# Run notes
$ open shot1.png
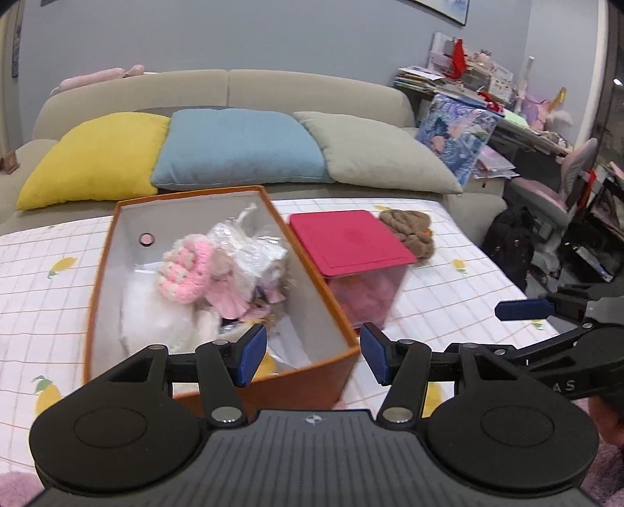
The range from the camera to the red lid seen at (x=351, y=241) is 0.320 metres.
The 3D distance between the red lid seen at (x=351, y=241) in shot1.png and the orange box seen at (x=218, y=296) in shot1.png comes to 0.161 metres.
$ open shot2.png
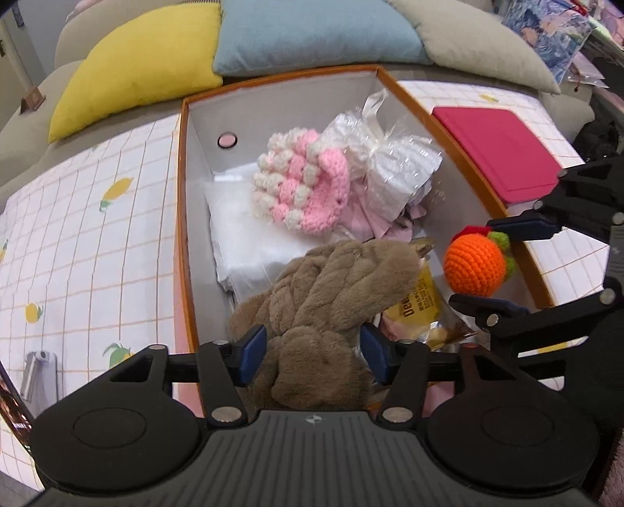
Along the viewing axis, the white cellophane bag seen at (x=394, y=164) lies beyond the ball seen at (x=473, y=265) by 0.065 metres.
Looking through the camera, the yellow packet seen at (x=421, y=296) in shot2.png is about 0.204 metres away.
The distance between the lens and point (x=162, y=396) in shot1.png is 0.061 metres.
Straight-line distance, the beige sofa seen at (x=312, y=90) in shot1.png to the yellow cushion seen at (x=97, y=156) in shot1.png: 1.004 metres.
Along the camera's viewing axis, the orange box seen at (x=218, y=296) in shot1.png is 0.315 metres out.
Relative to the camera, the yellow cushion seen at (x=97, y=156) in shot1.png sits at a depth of 0.510 metres.
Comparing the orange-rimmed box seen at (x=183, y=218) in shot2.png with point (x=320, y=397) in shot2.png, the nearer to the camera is point (x=320, y=397) in shot2.png.
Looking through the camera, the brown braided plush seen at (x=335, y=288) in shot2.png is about 0.146 metres away.
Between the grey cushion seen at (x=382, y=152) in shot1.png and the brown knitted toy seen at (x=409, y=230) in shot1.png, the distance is 0.322 metres.
